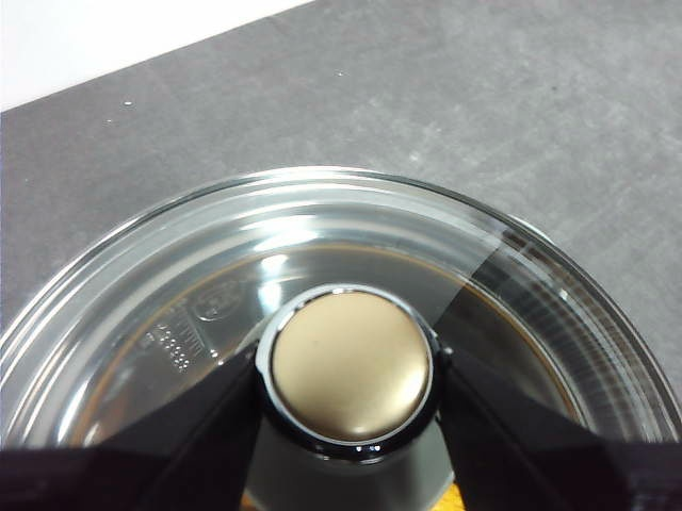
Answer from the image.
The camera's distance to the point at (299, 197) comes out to 213mm.
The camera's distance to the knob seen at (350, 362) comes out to 107mm.
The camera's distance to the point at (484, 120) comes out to 481mm.
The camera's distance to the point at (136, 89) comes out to 496mm.
